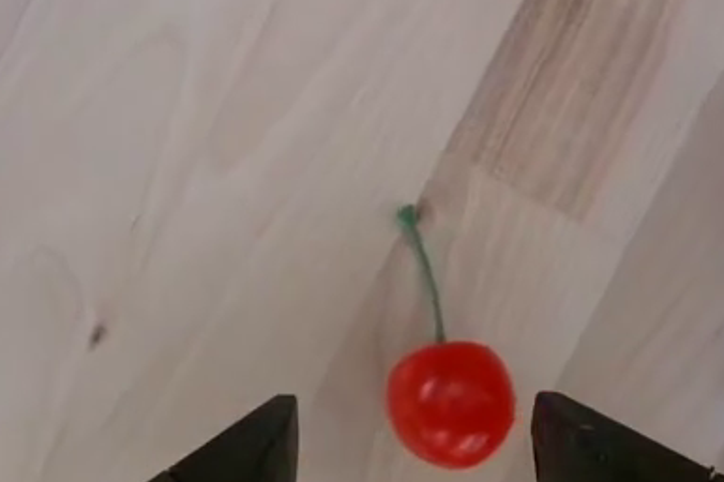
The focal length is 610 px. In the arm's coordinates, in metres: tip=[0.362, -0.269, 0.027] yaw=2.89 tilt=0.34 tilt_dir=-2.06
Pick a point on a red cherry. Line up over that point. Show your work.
Red cherry: at (452, 406)
Going straight down, the gripper lands at: (390, 406)
Gap right in the picture ≈ 0.011 m
Gap up in the picture ≈ 0.001 m
Picture right, in the arm's axes = (cos(yaw), sin(yaw)) = (cos(2.89), sin(2.89)) = (-0.969, 0.249)
Picture up, in the arm's axes = (-sin(yaw), cos(yaw)) = (-0.249, -0.969)
Move = gap right × picture right + gap up × picture up = 0.011 × (-0.969, 0.249) + 0.001 × (-0.249, -0.969) = (-0.011, 0.002) m
New position = tip + move = (0.362, -0.269) + (-0.011, 0.002) = (0.351, -0.267) m
Distance to move = √((-0.011)² + 0.002²) = 0.011 m
Lined up before moving (within 0.02 m)? 0.011 < 0.02, so yes
